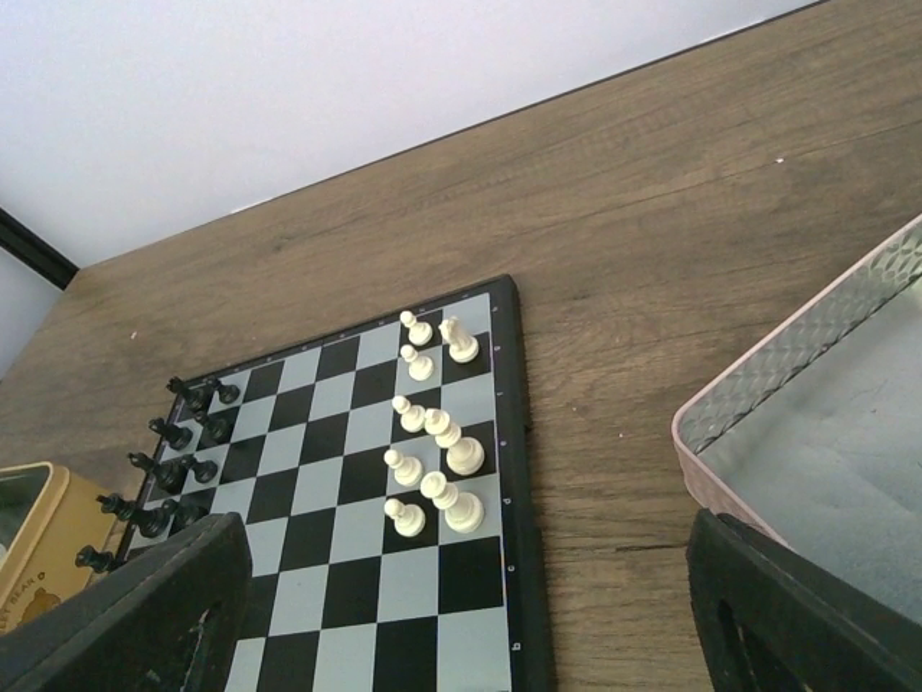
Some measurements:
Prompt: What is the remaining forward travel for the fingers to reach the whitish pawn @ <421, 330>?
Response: Approximately 25.6 cm.

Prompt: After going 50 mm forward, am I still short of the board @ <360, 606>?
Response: Yes.

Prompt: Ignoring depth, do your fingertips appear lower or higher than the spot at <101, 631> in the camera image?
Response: Higher.

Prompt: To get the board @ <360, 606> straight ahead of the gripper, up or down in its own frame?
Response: Down.

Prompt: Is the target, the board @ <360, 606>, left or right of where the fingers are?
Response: Left.

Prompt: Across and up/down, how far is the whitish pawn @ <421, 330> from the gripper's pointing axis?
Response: Left: 2.8 cm, then down: 7.1 cm.

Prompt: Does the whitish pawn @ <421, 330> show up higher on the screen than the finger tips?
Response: Yes.

